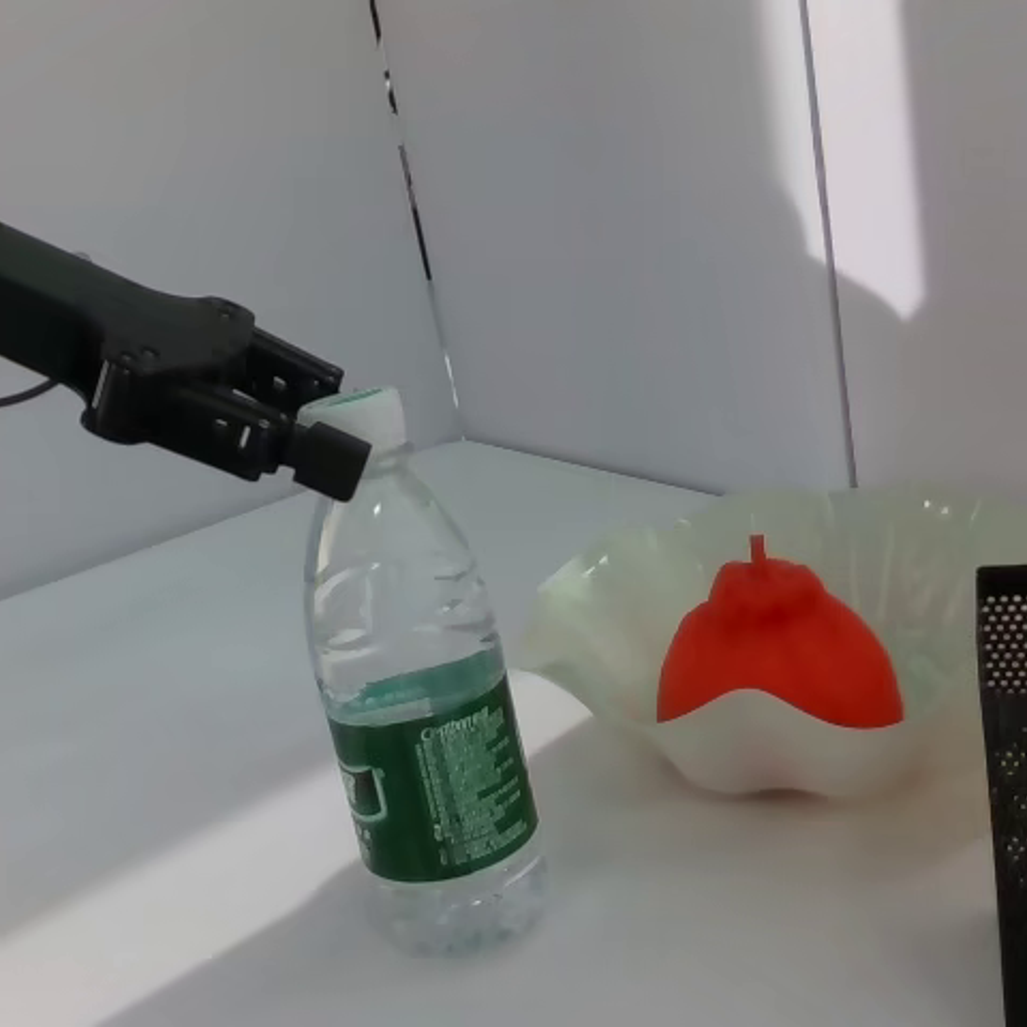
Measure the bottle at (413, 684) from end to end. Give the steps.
Physical size: about 17.9 cm
Opposite edges: (347, 396), (474, 949)
Size in pixels = sqrt((474 - 347)^2 + (949 - 396)^2) = 567 px
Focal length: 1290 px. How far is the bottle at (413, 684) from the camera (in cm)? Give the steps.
Distance from the camera = focal length * physical size / size in pixels = 1290 * 17.9 / 567 = 40.7 cm
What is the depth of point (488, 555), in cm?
76.4
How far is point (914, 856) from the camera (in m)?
0.415
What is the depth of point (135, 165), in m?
0.873
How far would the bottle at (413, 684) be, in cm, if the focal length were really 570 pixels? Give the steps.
Distance from the camera = focal length * physical size / size in pixels = 570 * 17.9 / 567 = 18.0 cm
